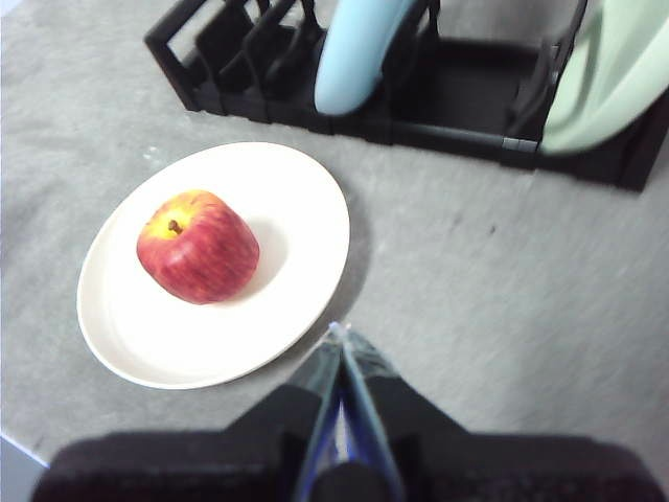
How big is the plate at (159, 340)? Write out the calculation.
True size ≈ 19.4 cm
Edges: (90, 349), (336, 185)
Size in the image = √((336 − 90)² + (349 − 185)²) = 296 px
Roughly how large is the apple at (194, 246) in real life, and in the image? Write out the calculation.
True size ≈ 7.4 cm
Edges: (158, 209), (238, 290)
Size in the image = √((238 − 158)² + (290 − 209)²) = 114 px
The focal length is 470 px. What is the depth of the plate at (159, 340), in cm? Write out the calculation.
Distance from the camera = focal length × true size / size in the image = 470 × 19.4 / 296 = 30.8 cm
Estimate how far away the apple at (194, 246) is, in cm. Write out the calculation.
Distance from the camera = focal length × true size / size in the image = 470 × 7.4 / 114 = 30.5 cm
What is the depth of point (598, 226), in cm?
30.3
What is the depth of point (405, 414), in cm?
8.5
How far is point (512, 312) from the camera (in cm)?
28.5
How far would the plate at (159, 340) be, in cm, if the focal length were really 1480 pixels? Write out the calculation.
Distance from the camera = focal length × true size / size in the image = 1480 × 19.4 / 296 = 97.0 cm
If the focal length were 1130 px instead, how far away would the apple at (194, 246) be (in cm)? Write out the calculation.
Distance from the camera = focal length × true size / size in the image = 1130 × 7.4 / 114 = 73.4 cm
